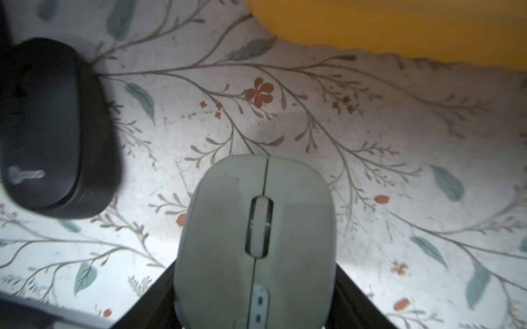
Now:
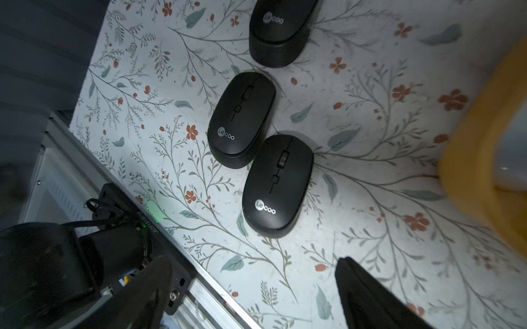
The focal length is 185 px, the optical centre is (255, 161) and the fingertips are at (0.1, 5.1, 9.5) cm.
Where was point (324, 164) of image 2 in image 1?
[118, 69]
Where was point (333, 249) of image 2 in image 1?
[185, 187]
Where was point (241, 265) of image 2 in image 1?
[94, 273]
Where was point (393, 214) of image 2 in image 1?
[229, 98]
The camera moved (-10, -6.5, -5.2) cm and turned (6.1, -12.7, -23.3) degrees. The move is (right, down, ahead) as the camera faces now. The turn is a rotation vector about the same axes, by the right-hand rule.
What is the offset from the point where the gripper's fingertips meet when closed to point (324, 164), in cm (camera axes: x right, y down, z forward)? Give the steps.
Same point in image 1: (118, 69)
Lens distortion: small
With the camera's turn undone = (118, 69) rotated by (-6.1, 12.7, 23.3) degrees = (212, 68)
Parallax in x = 212 - 324 = -112 px
Pixels from centre = 212 - 255 = -43 px
Depth = (focal length · move right - pixels from centre · move ahead) / parallax = (185 · (-10) - (-43) · (-5.2)) / (-112) = (-1850 - 223.6) / (-112) = -2073.6 / (-112) = 18.5 cm
Right of the camera = (x - centre x) · depth / focal length = (324 - 255) · 18.5 / 185 = 6.9 cm
Down from the camera = (y - centre y) · depth / focal length = (164 - 161) · 18.5 / 185 = 0.3 cm
Offset = (right, down, depth) - fingertips = (6.9, 0.3, 18.5) - (0.1, 5.1, 9.5) = (6.8, -4.8, 9.0) cm
Between the fingers? no
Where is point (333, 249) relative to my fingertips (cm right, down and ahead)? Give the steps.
Same point in image 1: (185, 187)
Lens distortion: small
With the camera's turn undone = (185, 187) rotated by (-6.1, 12.7, 23.3) degrees = (219, 184)
Parallax in x = 219 - 333 = -114 px
Pixels from centre = 219 - 255 = -36 px
Depth = (focal length · move right - pixels from centre · move ahead) / parallax = (185 · (-10) - (-36) · (-5.2)) / (-114) = (-1850 - 187.2) / (-114) = -2037.2 / (-114) = 17.9 cm
Right of the camera ≈ 7.6 cm
Down from the camera ≈ 8.0 cm
Offset = (right, down, depth) - fingertips = (7.6, 8.0, 17.9) - (0.1, 5.1, 9.5) = (7.5, 2.9, 8.4) cm
Between the fingers? no
